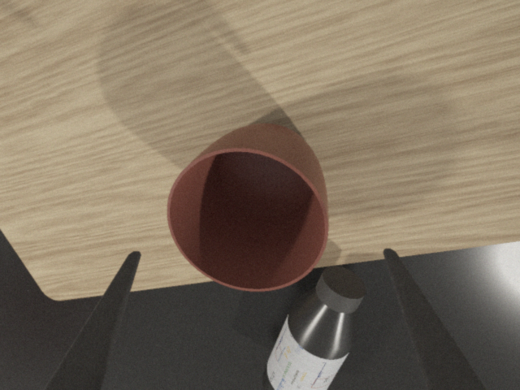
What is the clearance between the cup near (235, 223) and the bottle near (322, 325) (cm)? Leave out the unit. 3.5
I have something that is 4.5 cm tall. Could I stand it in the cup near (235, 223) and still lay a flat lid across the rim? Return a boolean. true
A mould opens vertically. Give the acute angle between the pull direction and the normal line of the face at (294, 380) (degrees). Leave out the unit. 17
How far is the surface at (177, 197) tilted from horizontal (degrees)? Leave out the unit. 90
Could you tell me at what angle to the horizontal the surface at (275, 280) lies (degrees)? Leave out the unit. 90
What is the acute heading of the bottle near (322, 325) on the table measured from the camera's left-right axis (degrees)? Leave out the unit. 75
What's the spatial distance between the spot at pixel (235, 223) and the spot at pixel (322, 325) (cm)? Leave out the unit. 8.7
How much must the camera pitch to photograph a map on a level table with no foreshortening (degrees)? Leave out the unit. 28
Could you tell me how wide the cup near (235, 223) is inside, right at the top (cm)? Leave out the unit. 7.6
